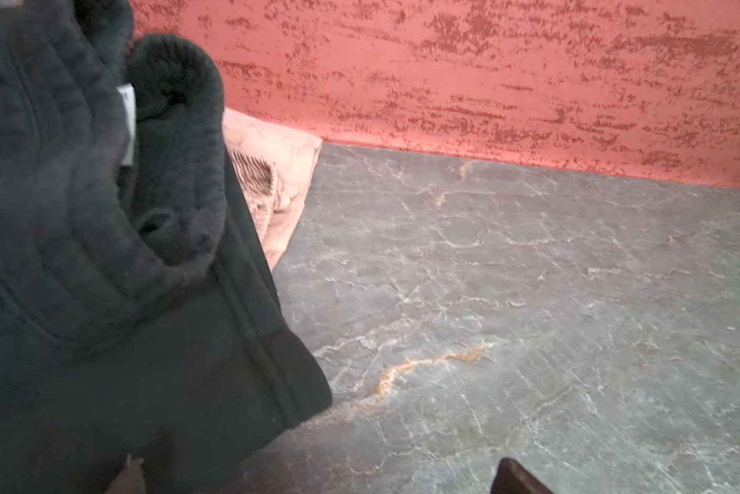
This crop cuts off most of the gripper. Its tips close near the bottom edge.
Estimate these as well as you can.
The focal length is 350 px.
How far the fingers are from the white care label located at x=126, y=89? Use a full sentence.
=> The white care label located at x=126, y=89 is located 160 millimeters from the end effector's fingertips.
